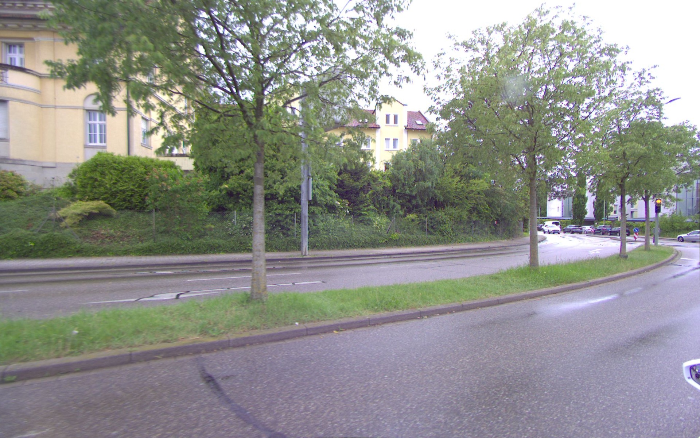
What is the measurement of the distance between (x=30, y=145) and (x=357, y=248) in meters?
17.0

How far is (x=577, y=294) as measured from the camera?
777cm

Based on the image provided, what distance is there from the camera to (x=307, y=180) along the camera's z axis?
49.8 ft

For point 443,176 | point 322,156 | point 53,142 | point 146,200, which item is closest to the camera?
point 322,156

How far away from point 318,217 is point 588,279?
11.7 meters

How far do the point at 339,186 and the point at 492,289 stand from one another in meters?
14.7

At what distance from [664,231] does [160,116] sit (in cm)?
6652

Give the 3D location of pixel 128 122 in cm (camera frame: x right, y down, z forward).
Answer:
(-1170, -496, 1877)

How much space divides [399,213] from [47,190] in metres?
18.4

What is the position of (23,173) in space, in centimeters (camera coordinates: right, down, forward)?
(-1366, -192, 1489)

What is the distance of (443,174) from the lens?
24.2 m

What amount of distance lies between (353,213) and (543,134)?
1429cm

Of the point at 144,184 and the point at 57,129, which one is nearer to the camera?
the point at 144,184

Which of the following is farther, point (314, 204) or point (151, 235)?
point (314, 204)

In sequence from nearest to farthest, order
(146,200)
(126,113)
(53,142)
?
(126,113) < (146,200) < (53,142)

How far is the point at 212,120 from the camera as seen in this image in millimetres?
5123

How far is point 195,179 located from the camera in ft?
47.9

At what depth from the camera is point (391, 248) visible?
18.6 m

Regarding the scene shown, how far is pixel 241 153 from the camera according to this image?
4.63m

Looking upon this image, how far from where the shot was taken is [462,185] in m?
24.9

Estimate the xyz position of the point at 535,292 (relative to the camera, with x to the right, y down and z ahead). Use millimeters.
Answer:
(3922, 1463, 7688)

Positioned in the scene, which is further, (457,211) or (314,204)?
(457,211)

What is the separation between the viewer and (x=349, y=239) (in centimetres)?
1838
